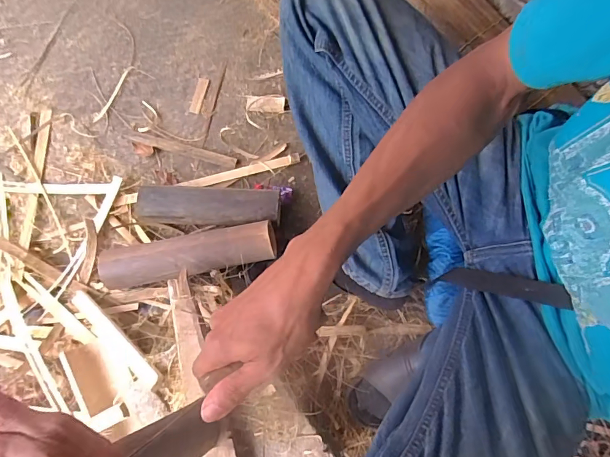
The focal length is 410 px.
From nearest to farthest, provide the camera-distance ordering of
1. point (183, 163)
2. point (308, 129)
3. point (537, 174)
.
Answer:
point (537, 174) → point (308, 129) → point (183, 163)

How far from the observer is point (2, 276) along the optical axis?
70.6 centimetres

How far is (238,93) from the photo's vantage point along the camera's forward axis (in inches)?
31.63

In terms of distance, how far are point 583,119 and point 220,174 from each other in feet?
1.905

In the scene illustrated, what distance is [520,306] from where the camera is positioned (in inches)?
17.40

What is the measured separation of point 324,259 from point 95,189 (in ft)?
2.006

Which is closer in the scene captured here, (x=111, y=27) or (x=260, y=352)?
(x=260, y=352)

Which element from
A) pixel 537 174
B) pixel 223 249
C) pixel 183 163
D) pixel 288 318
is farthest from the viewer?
pixel 183 163

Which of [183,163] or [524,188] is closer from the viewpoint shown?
[524,188]

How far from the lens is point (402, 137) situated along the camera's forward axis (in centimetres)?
33.6

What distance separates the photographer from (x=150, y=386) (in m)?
0.590

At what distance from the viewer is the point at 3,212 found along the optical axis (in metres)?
0.755

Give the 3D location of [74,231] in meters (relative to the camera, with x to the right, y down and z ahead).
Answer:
(-0.420, 0.006, 0.751)

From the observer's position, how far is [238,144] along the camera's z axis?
781 mm

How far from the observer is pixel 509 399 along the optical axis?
1.275ft

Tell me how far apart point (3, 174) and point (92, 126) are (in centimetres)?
18.2

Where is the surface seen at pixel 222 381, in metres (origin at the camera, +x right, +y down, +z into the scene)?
(-0.063, 0.117, 0.313)

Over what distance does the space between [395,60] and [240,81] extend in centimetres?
43.6

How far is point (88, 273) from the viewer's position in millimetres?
709

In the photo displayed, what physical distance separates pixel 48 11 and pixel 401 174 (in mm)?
909

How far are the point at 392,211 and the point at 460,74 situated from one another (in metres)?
0.125

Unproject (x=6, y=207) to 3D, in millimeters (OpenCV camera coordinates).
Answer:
(-550, -38, 757)

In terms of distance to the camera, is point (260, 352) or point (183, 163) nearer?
point (260, 352)
